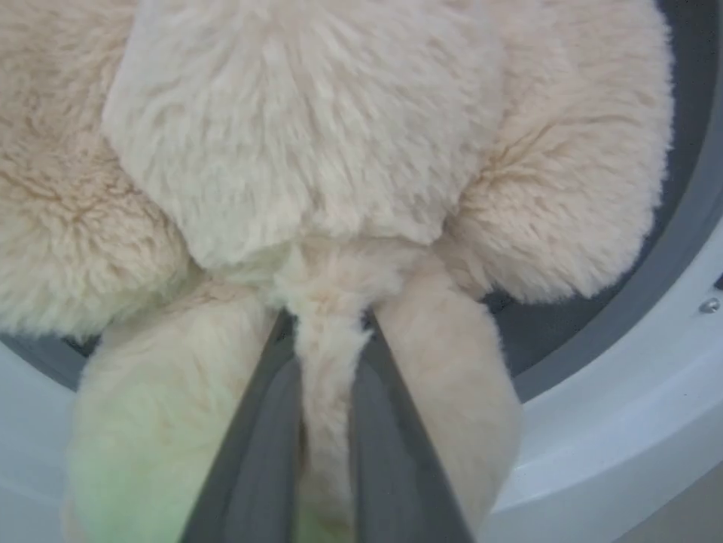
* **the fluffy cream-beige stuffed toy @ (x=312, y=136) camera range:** 7.8 centimeters.
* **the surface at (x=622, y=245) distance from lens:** 10.6 centimeters.
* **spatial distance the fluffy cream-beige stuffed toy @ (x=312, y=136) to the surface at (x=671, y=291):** 20.2 centimeters.
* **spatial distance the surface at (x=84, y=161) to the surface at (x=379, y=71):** 7.3 centimeters.
